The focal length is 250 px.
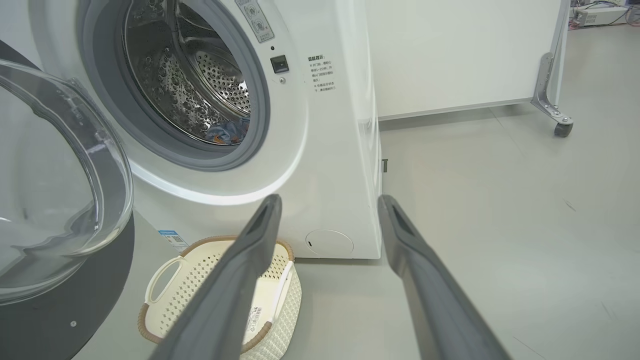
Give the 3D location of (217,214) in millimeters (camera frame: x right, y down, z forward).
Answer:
(-223, 29, 544)

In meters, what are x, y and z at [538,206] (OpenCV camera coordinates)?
(0.495, 0.011, 0.551)

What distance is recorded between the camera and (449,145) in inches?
32.90

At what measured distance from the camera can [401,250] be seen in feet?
0.292

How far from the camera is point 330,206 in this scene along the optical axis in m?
0.454

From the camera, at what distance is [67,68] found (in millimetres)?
395

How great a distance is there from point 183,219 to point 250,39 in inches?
17.11

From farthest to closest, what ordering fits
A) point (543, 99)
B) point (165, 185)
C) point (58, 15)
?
point (543, 99)
point (165, 185)
point (58, 15)

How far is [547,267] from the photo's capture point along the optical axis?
0.439m

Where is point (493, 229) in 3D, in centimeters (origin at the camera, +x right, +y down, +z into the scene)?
(37.7, 6.1, 53.5)

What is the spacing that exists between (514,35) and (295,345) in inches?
42.84

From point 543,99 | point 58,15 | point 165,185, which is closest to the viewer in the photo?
point 58,15

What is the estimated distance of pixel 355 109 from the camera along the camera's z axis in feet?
1.086

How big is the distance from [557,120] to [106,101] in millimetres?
1164

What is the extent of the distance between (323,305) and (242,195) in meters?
0.278

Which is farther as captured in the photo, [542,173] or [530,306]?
[542,173]

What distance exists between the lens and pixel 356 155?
0.373 metres

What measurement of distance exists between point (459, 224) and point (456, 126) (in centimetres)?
52.6

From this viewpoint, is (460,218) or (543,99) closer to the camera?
(460,218)

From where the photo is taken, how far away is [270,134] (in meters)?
0.404

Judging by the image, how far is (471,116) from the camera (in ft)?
3.134

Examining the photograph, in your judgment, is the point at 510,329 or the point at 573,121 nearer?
the point at 510,329

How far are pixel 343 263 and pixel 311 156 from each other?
0.291 meters
